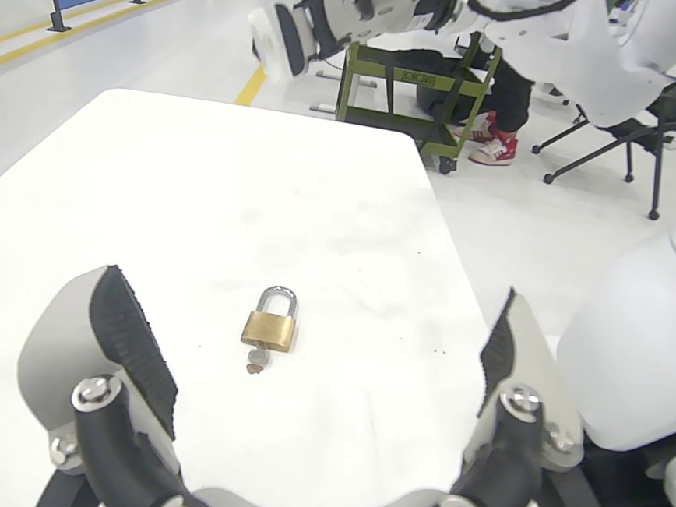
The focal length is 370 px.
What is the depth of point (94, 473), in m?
0.066
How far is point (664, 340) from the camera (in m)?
0.308
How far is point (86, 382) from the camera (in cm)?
7.9
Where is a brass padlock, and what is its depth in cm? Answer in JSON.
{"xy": [265, 329], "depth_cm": 33.8}
